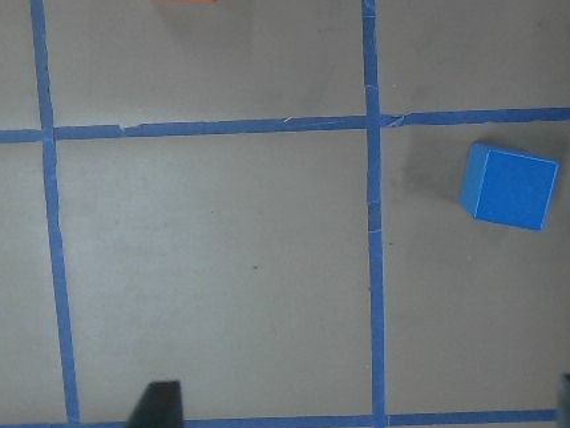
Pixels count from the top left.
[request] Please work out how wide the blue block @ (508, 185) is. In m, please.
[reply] 0.062 metres.
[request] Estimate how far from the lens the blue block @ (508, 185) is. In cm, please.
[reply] 41.6 centimetres.
